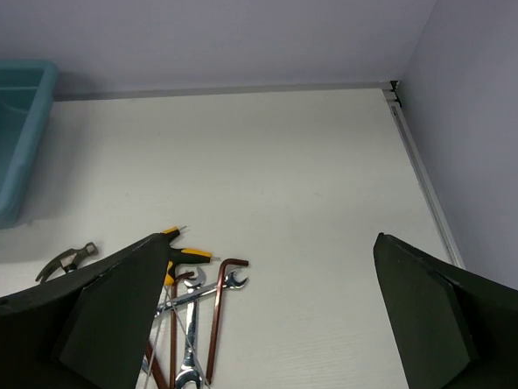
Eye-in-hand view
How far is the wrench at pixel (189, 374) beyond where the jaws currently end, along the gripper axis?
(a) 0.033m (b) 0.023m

(b) 0.023m

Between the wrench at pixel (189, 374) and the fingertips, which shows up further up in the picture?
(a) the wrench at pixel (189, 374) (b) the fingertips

(b) the fingertips

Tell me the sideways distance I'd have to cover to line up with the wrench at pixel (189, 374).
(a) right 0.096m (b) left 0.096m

(b) left 0.096m

